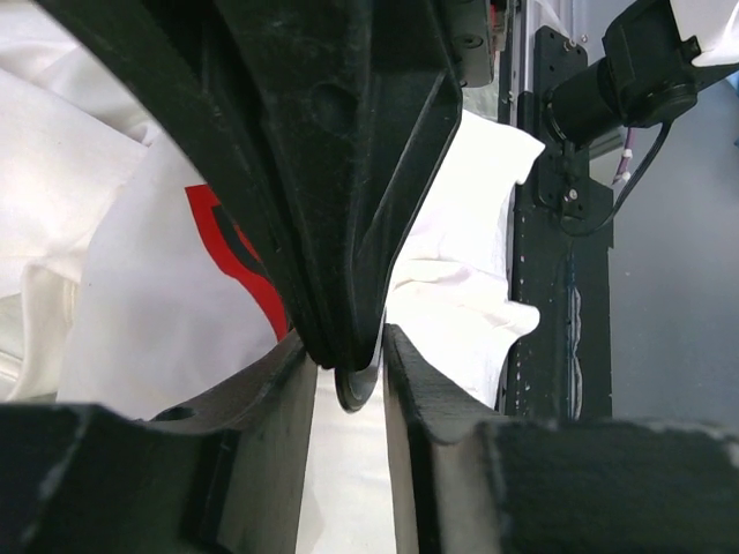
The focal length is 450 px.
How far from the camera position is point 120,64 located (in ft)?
0.222

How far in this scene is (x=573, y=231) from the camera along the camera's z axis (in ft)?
1.410

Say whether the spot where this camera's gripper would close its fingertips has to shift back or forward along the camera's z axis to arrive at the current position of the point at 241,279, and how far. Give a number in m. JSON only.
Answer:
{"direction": "forward", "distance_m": 0.026}

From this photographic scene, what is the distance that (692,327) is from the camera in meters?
0.500

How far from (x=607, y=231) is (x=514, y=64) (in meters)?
0.193

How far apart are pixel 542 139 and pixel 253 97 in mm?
408

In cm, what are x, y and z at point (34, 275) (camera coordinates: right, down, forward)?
(-15.6, -0.2, 20.9)

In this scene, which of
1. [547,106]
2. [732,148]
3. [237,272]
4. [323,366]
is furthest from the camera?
[732,148]

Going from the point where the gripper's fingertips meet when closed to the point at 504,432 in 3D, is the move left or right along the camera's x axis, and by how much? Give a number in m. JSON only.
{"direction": "right", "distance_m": 0.016}

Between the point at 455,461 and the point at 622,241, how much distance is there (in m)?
0.500

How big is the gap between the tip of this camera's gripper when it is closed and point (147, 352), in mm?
72

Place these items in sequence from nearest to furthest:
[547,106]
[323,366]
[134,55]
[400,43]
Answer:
1. [134,55]
2. [400,43]
3. [323,366]
4. [547,106]

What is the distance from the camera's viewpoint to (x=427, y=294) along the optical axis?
334 mm

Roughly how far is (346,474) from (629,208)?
40.8 centimetres

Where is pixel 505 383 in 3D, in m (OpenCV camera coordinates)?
(0.115, 0.087, 0.378)

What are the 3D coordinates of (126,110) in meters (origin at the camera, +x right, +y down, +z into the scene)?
(-0.138, -0.097, 0.256)

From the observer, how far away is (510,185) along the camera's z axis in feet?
1.302

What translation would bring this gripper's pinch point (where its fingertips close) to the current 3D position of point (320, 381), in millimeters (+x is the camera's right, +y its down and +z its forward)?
(-25, 49, 147)

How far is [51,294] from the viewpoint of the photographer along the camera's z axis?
0.215 meters

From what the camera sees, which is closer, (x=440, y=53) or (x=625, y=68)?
(x=440, y=53)

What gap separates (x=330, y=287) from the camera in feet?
0.325

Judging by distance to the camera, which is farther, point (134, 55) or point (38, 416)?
point (134, 55)

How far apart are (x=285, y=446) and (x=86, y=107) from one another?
0.779 ft

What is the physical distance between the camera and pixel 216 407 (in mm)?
78

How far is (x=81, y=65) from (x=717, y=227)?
0.678m

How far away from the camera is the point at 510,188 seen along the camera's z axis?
0.400 meters

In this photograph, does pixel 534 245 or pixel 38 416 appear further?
pixel 534 245
